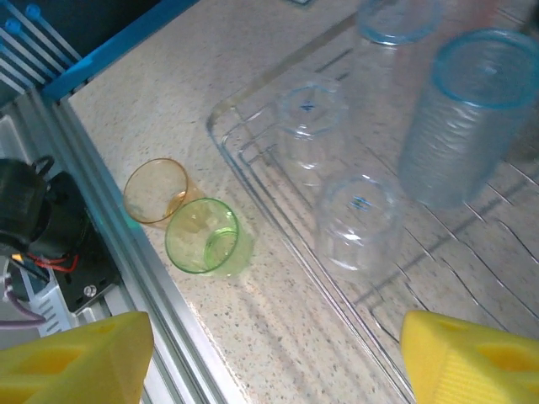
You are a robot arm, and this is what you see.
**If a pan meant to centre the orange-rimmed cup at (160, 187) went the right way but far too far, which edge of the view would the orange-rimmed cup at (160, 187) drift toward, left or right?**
right

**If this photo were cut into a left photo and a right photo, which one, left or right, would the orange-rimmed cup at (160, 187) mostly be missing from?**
right

